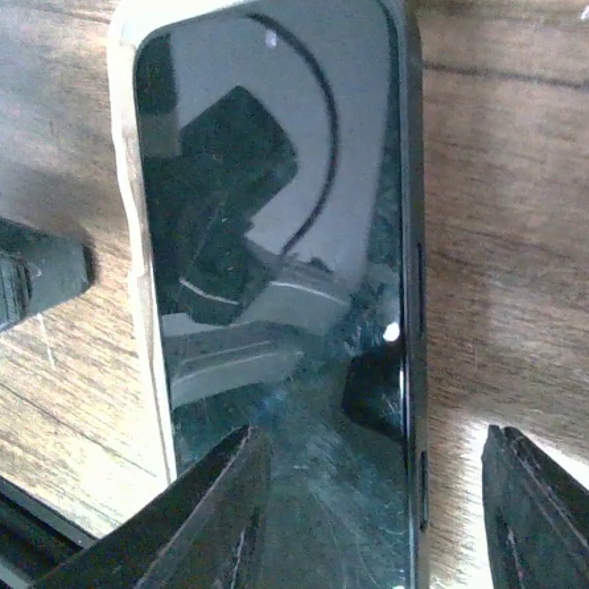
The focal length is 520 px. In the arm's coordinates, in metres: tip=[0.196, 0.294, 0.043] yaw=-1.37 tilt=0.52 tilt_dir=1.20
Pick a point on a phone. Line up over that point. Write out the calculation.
Phone: pixel (267, 74)
Where the gripper would land: (415, 417)
Gap right in the image ≈ -0.031 m
Gap up in the image ≈ 0.073 m
Image right, in the arm's axes = (cos(yaw), sin(yaw)) = (cos(-1.37), sin(-1.37)) = (0.199, -0.980)
Image up, in the arm's axes = (-sin(yaw), cos(yaw)) = (0.980, 0.199)
Move = gap right × image right + gap up × image up = -0.031 × (0.199, -0.980) + 0.073 × (0.980, 0.199) = (0.065, 0.045) m
Goal = tip + move = (0.196, 0.294) + (0.065, 0.045) = (0.261, 0.339) m
Length of the move = √(0.065² + 0.045²) = 0.079 m
Lined up before moving (within 0.02 m)? 0.079 ≥ 0.02, so no
